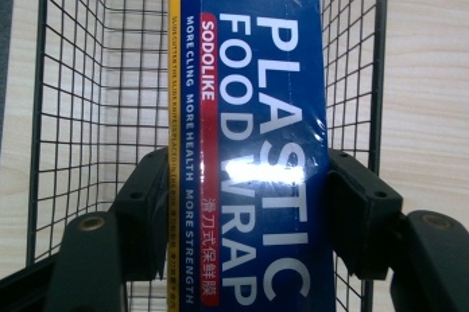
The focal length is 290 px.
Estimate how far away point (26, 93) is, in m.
0.198
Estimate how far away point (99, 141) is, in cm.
19.9
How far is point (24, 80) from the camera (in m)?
0.198
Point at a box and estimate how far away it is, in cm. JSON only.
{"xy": [249, 253], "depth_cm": 8.0}
